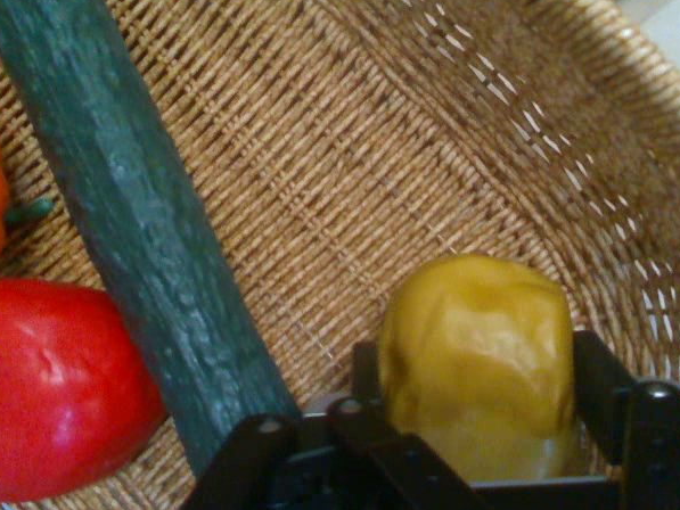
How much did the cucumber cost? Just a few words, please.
Can't tell from the photo.
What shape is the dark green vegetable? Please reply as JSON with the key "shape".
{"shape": "long cylinder"}
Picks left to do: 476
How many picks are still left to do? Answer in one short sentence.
There are 476 picks left to do.
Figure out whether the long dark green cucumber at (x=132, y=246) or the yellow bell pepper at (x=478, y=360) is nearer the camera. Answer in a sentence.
Between the yellow bell pepper at (x=478, y=360) and the long dark green cucumber at (x=132, y=246), the lens is nearest to the yellow bell pepper.
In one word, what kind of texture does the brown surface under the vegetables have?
Woven
